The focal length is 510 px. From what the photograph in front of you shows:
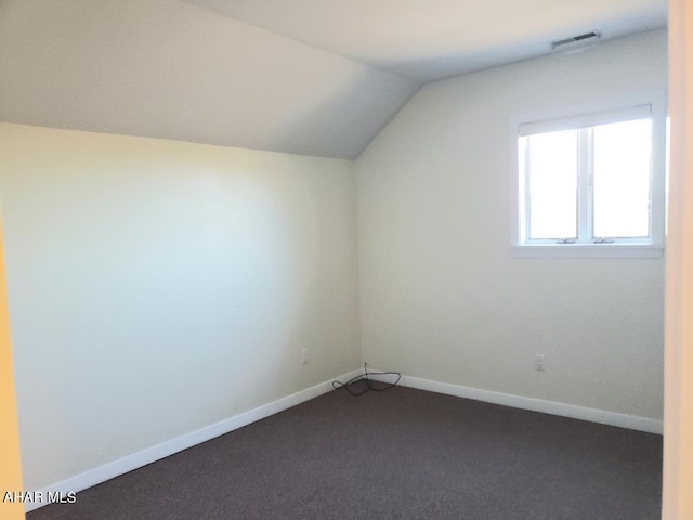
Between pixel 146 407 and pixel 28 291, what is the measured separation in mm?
962

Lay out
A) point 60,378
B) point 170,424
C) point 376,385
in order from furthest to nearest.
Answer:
point 376,385, point 170,424, point 60,378

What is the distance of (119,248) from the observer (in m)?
2.91

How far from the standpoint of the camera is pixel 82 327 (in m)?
2.75

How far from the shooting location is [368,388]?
4.29 m

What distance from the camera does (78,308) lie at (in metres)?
2.73

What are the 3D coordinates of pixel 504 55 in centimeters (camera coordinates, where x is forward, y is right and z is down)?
(337, 103, -134)

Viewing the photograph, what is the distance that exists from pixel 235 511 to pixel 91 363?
1115 mm

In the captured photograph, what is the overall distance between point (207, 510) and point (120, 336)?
1.08m

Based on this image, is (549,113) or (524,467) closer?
(524,467)

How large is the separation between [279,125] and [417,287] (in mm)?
1677

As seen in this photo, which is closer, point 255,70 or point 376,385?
point 255,70

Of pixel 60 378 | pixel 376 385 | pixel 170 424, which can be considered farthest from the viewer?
pixel 376 385

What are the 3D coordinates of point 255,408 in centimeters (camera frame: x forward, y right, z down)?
(366, -65, 106)

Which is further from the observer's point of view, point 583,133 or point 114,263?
point 583,133

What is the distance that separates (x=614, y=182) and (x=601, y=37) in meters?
0.89

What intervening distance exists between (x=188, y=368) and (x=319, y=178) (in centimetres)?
182

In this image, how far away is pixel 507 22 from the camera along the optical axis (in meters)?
2.79

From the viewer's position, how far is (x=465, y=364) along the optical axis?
13.0 feet

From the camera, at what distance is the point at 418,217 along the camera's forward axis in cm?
411

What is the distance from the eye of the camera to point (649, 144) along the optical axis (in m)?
3.13

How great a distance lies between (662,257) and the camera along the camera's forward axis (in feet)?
10.1

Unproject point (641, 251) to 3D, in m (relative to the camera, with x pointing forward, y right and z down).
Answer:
(3.12, 1.79, -0.05)
